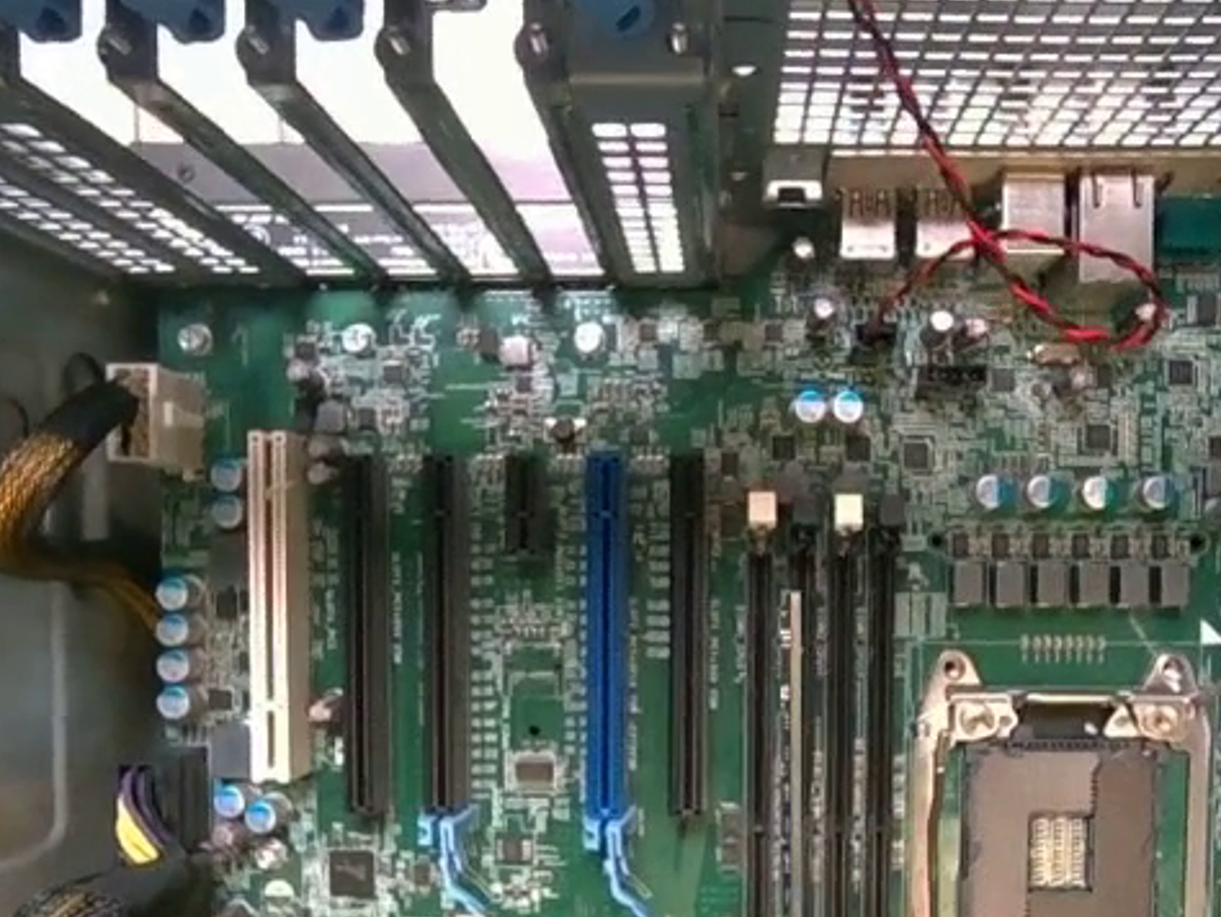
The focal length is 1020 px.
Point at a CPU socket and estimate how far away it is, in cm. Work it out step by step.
Location: (1060, 804)
Edge pixels: (908, 856), (1209, 856)
Apparent size = 1209 - 908 = 301 px
Actual size: about 7.8 cm
Distance = focal length * actual size / apparent size = 1020 * 7.8 / 301 = 26.4 cm
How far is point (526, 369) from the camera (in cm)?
25.8
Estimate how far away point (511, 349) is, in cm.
25.7
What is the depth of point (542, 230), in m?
0.220
